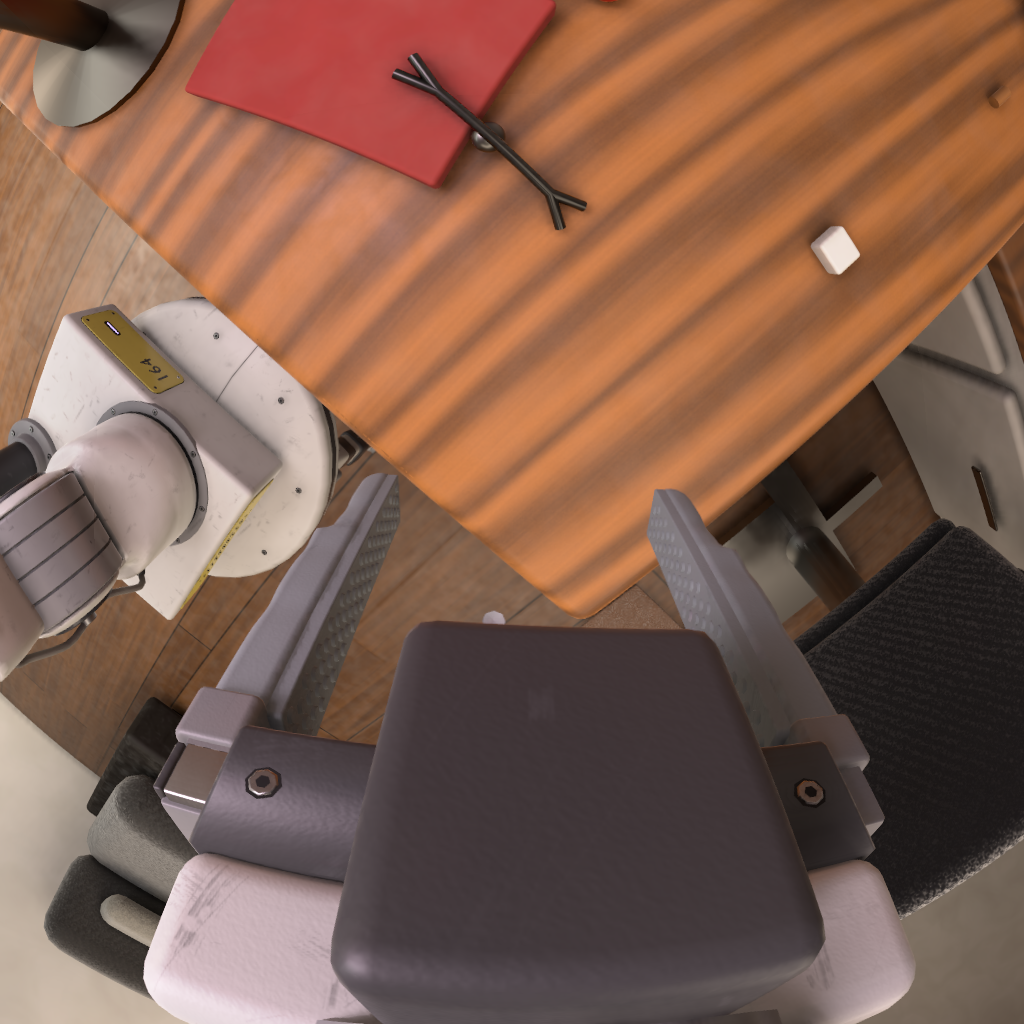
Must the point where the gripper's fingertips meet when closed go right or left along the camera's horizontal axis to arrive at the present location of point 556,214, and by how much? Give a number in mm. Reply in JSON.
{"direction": "right", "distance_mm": 25}

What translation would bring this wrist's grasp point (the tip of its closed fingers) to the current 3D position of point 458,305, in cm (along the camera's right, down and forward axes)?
(-4.2, -14.1, 18.0)

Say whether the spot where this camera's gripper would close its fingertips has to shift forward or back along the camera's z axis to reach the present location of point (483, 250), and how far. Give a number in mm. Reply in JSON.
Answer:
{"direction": "forward", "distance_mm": 162}

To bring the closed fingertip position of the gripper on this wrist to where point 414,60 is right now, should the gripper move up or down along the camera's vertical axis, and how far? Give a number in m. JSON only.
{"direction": "up", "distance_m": 0.275}

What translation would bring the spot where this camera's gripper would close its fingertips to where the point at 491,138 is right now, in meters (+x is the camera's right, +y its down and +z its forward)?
(-0.017, -0.230, 0.105)

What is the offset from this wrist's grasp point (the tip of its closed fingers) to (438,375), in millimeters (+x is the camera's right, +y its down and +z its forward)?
(-57, -96, 203)

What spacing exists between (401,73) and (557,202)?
134mm

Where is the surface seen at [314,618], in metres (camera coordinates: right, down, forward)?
(-0.039, 0.021, 0.098)

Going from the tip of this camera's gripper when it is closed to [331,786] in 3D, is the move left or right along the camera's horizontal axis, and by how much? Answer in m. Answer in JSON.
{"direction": "left", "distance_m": 0.026}

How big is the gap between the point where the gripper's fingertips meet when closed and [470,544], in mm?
1150

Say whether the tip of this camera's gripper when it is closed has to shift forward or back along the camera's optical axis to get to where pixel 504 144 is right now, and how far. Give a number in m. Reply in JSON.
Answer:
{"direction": "forward", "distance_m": 0.109}

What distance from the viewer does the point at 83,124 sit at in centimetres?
25.7

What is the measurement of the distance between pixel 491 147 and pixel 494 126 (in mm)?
15

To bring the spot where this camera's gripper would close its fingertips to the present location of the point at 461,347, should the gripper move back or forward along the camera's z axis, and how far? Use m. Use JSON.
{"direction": "forward", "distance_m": 0.193}

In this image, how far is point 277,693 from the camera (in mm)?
79

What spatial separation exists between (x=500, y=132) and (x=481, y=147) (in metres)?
0.02

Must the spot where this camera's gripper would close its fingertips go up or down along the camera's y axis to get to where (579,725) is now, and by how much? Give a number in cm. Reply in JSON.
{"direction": "down", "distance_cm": 1.9}

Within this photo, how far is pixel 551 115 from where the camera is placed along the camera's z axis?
0.940ft

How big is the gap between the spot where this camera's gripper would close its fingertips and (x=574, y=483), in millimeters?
243

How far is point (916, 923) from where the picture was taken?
10.233 feet
